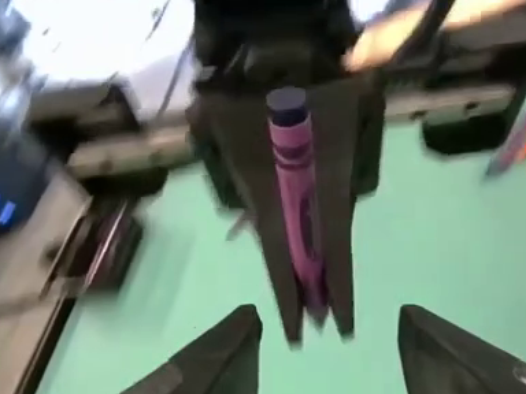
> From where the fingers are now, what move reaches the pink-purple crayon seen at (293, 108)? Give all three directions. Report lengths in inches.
left 0 inches / up 2 inches / forward 0 inches
